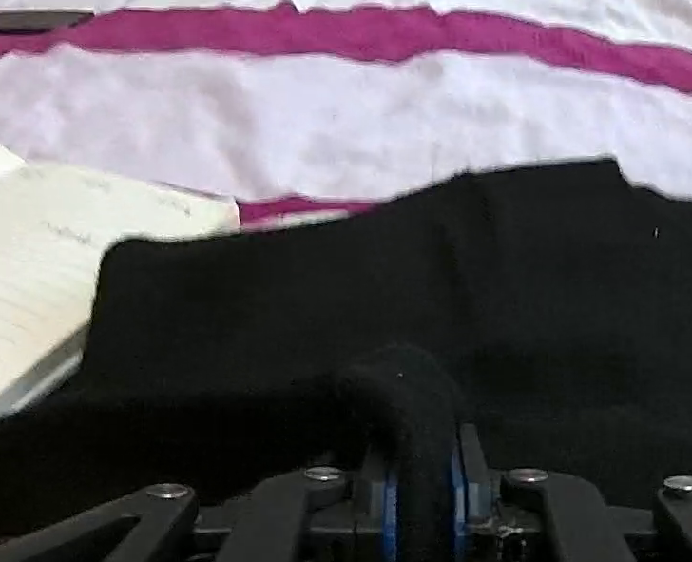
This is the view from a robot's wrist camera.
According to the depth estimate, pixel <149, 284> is 21.6 cm from the camera.
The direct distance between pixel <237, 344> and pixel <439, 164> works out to 18.5 cm.
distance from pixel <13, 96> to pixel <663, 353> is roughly 42.6 cm
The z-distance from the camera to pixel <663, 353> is 22.3 cm.
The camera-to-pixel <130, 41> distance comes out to 56.7 cm.
